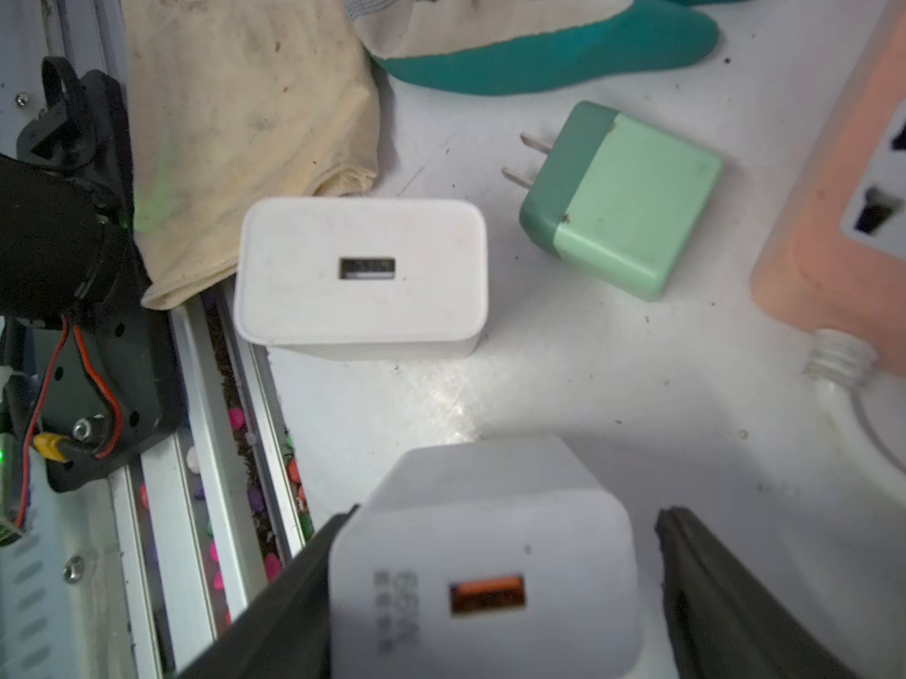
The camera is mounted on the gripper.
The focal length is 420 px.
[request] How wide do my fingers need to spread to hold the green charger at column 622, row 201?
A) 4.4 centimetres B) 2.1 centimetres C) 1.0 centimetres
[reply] A
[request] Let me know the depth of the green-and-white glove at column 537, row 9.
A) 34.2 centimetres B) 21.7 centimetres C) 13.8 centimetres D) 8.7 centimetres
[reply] C
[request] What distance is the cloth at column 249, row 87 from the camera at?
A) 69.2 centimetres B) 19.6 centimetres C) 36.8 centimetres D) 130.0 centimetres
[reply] B
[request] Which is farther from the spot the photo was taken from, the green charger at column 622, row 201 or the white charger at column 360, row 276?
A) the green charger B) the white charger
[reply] A
